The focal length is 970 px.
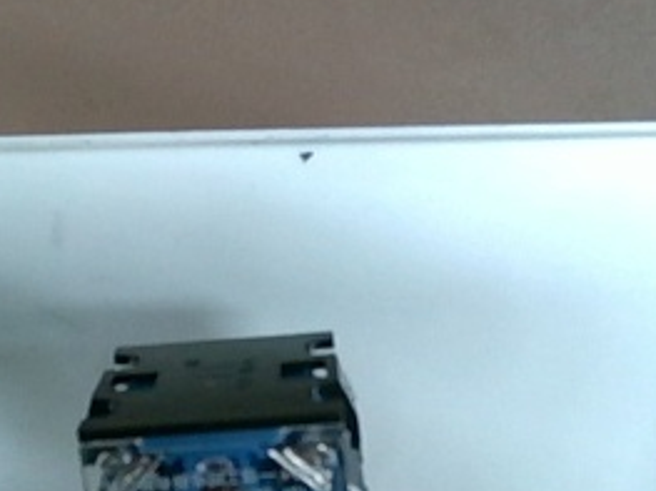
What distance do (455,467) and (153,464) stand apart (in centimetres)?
9.2

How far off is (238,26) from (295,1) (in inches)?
0.99

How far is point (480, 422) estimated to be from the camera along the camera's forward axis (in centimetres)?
21.0

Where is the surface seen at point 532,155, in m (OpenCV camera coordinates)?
(0.040, -0.017, 0.190)

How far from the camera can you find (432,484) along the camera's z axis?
0.21m

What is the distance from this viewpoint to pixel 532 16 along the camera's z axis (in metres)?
0.39

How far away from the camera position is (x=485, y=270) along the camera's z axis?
19.9 cm

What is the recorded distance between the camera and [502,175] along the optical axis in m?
0.19

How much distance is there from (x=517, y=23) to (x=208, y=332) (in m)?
0.23

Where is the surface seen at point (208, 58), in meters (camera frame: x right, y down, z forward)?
(-0.049, -0.076, 0.397)

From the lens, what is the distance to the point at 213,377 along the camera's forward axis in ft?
0.51

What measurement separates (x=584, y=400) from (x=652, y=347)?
18 mm

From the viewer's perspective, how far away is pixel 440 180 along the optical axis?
192 mm

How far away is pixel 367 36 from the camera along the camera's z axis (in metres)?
0.39

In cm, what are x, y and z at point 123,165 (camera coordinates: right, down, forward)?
(-4.2, -1.6, 19.7)

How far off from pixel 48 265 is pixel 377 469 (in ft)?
0.28

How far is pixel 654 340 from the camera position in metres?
0.20

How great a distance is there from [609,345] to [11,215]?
0.424ft
